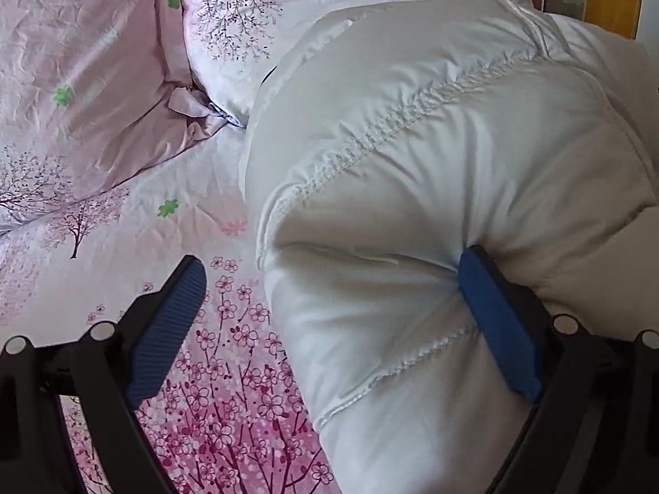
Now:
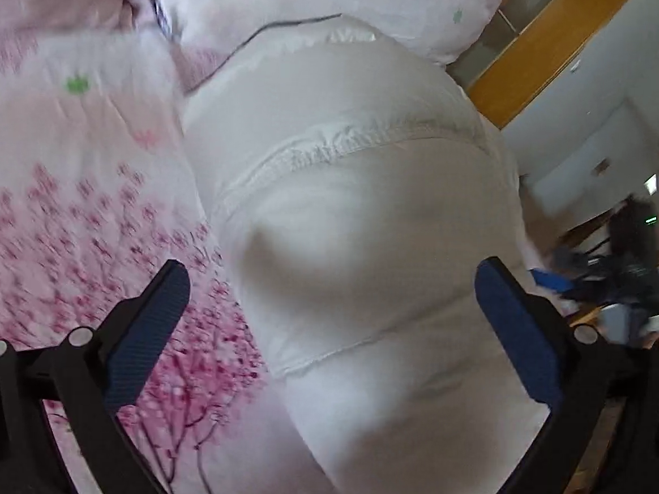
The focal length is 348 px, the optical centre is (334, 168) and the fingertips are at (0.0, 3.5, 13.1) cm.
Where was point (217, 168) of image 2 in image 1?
[259, 216]
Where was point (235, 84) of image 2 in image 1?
[257, 130]
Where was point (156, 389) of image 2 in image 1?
[257, 453]
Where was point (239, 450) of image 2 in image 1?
out of view
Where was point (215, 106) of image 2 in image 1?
[250, 159]
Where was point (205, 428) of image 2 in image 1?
[306, 487]
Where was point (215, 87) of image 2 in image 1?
[248, 144]
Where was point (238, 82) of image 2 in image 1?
[259, 127]
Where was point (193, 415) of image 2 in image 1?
[294, 475]
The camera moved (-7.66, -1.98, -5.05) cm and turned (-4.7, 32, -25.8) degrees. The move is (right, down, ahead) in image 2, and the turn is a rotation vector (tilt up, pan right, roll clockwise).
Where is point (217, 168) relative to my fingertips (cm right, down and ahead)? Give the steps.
In image 1: (259, 216)
Lens distortion: small
Corrected for the turn = (259, 216) rotated by (4.7, -32, 25.8) degrees = (-9, 94)
Disparity in x = -9 − 217 = -226 px
Pixels from centre = -9 − 334 = -343 px
Depth = (focal length × move right − pixels from centre × move ahead) / disparity = (348 × (-7.66) − (-343) × (-5.05)) / (-226) = (-2665.68 − 1732.15) / (-226) = -4397.83 / (-226) = 19.5 cm
Right of the camera ≈ -6.9 cm
Down from the camera ≈ 0.0 cm
Offset = (right, down, depth) − fingertips = (-6.9, 0.0, 19.5) − (0.0, 3.5, 13.1) = (-6.9, -3.5, 6.4) cm
Between the fingers? no
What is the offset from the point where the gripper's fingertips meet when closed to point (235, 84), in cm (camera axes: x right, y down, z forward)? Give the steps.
In image 1: (257, 130)
Lens distortion: small
Corrected for the turn = (257, 130) rotated by (4.7, -32, 25.8) degrees = (44, -12)
Disparity in x = 44 − 235 = -191 px
Pixels from centre = 44 − 334 = -290 px
Depth = (focal length × move right − pixels from centre × move ahead) / disparity = (348 × (-7.66) − (-290) × (-5.05)) / (-191) = (-2665.68 − 1464.5) / (-191) = -4130.18 / (-191) = 21.6 cm
Right of the camera ≈ -6.5 cm
Down from the camera ≈ -5.5 cm
Offset = (right, down, depth) − fingertips = (-6.5, -5.5, 21.6) − (0.0, 3.5, 13.1) = (-6.5, -9.0, 8.5) cm
Between the fingers? no
